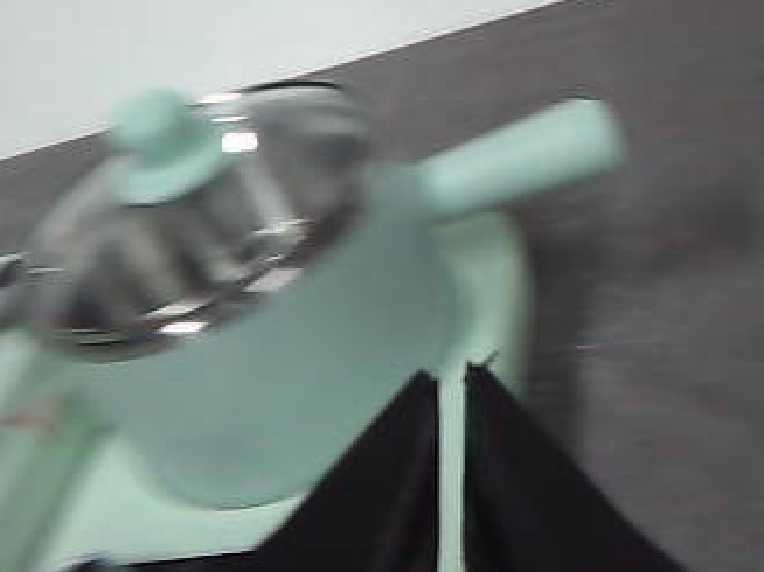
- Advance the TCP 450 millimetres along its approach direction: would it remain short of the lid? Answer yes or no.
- no
